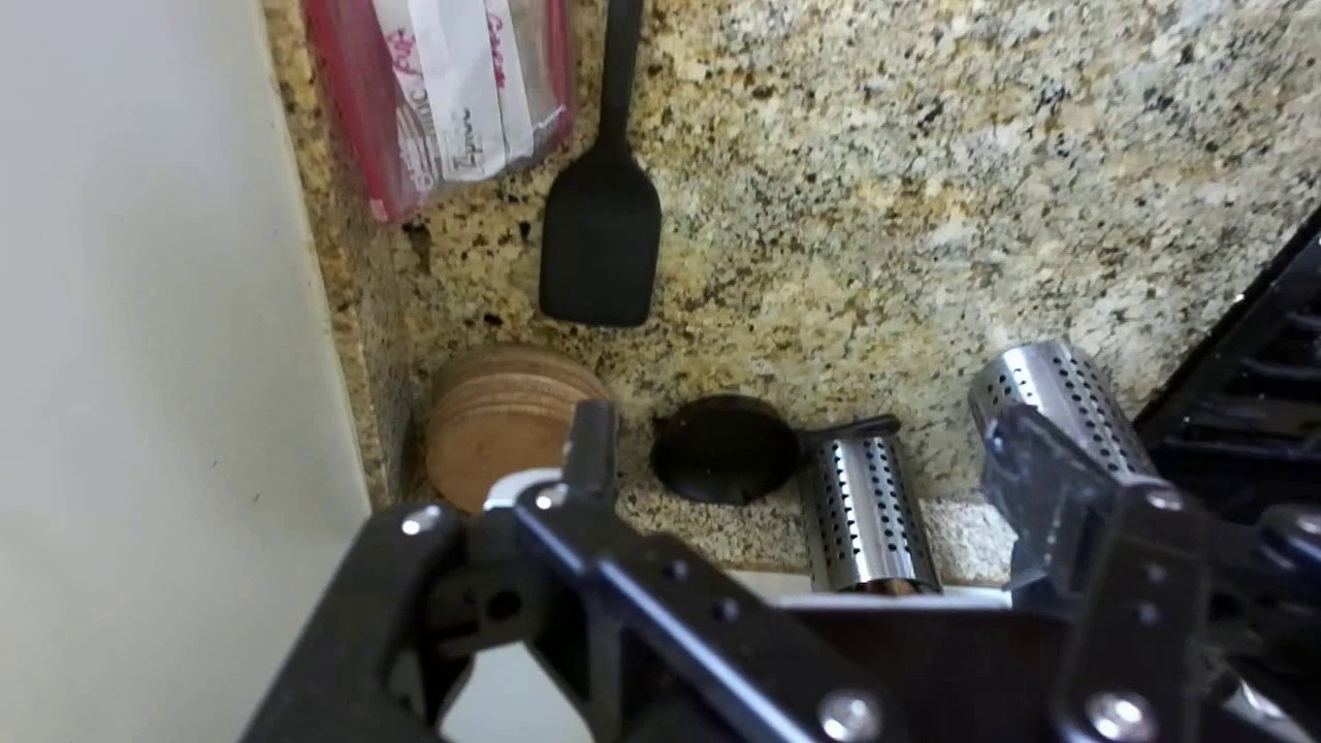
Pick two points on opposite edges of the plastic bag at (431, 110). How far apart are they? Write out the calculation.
Actual size ~ 15.3 cm
Edge pixels: (336, 110), (572, 110)
Size in pixels = 572 - 336 = 236 px
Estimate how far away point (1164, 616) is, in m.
0.086
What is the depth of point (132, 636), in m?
0.352
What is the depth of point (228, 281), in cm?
40.3
